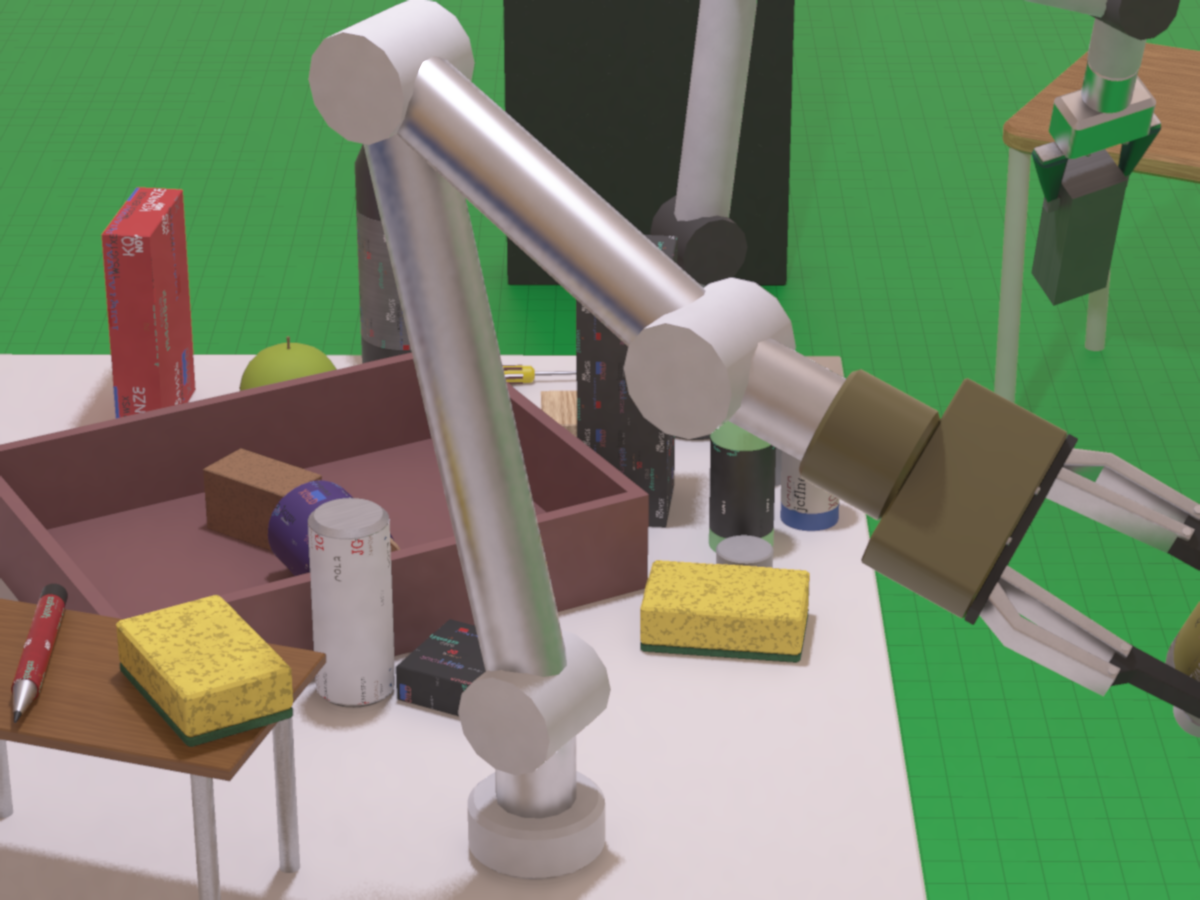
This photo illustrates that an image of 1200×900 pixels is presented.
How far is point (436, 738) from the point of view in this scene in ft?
6.56

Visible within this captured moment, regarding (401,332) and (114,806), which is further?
(401,332)

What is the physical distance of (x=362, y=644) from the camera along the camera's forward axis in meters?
2.01

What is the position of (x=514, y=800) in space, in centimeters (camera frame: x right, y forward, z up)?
(-5.2, 184.9, -21.3)

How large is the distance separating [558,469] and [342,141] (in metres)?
2.99

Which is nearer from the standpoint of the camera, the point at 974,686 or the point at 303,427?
the point at 303,427

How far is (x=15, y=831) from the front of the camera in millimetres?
1901

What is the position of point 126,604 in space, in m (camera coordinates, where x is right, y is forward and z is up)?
(-0.335, 2.156, -0.109)

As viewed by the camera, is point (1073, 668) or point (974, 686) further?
point (974, 686)

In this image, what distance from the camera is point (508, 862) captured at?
1847 mm

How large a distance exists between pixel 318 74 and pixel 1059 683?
2.03 metres

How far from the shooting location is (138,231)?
2.33 metres

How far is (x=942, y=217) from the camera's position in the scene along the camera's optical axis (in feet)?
15.92

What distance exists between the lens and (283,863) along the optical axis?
73.13 inches

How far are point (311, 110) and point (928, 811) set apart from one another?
7.826 ft

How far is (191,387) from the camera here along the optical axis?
246.9cm

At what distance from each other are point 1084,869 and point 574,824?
4.825 ft
